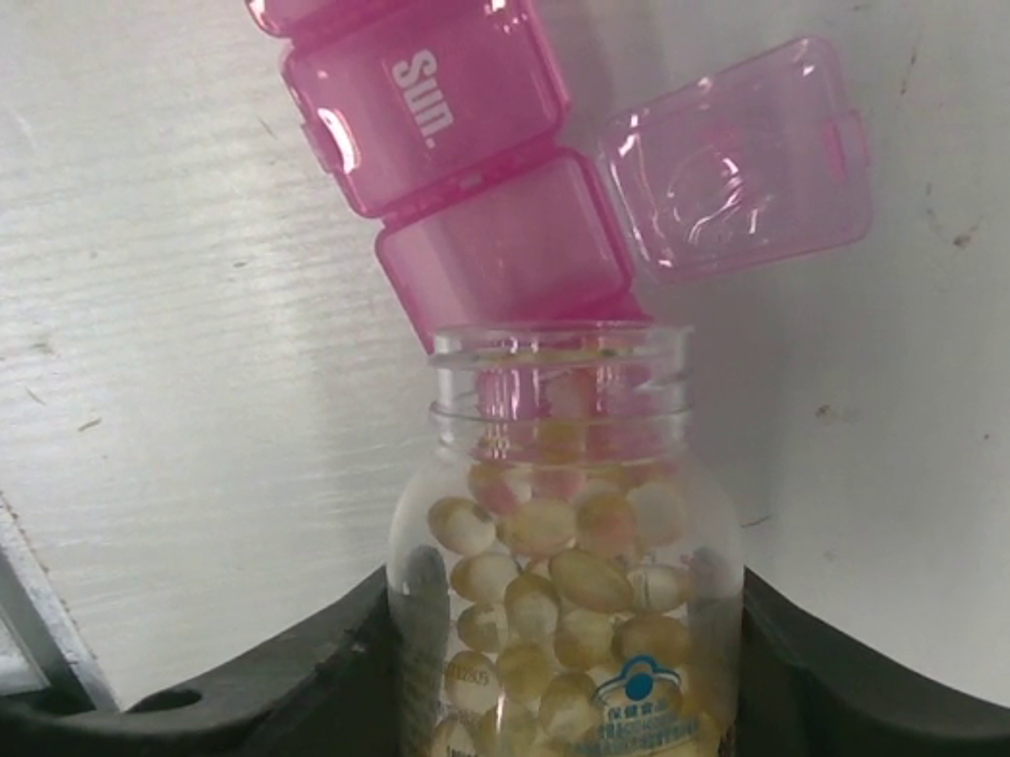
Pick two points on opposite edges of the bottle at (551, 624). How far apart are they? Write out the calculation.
Physical size ≈ 4.6 cm
Edges: (396, 624), (738, 624)
Apparent size = 738 - 396 = 342 px
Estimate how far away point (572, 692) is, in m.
0.089
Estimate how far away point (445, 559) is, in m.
0.093
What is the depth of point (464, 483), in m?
0.092
